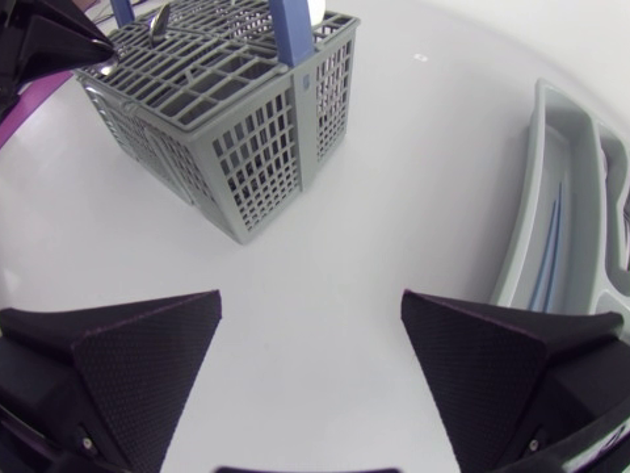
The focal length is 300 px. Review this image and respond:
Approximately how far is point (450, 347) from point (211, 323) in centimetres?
7.5

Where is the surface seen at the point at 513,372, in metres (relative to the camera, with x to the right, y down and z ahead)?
(0.040, 0.028, 0.046)

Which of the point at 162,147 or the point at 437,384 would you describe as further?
the point at 162,147

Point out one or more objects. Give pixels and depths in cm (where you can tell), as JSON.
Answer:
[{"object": "grey cutlery basket", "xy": [235, 132], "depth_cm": 13.5}, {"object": "grey drawer organizer", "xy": [589, 197]}]

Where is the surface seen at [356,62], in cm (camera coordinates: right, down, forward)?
(5.3, -22.1, 33.2)

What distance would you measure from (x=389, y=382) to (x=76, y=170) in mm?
388

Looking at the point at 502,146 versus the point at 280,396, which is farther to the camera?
the point at 502,146

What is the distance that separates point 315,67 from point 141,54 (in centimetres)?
13.2

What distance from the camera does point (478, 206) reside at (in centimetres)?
23.2

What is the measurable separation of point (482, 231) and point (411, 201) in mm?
67

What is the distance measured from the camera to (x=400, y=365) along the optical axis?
0.179m

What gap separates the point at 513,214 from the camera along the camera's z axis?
0.748 ft

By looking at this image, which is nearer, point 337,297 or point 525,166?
point 337,297

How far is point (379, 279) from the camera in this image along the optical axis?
0.207 metres

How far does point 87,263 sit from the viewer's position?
0.215 meters

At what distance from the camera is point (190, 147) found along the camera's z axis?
4.82 inches

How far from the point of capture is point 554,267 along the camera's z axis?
197 mm

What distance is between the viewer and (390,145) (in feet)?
0.866
